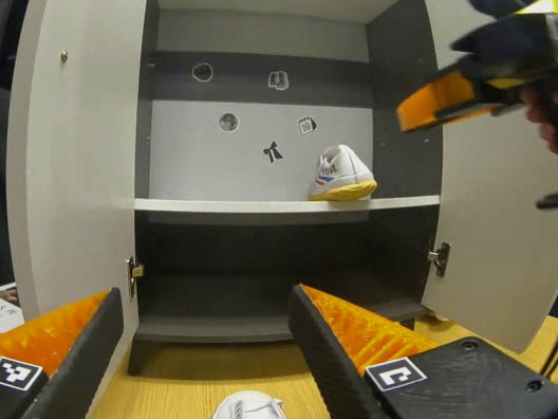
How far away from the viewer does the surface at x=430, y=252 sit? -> roughly 49.2 cm
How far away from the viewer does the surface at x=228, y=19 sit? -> roughly 59.0 cm
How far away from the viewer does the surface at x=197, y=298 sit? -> roughly 52.4 cm
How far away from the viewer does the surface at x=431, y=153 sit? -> roughly 49.9 cm
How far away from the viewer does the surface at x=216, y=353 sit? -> roughly 53.8 cm
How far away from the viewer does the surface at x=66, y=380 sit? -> roughly 7.5 cm
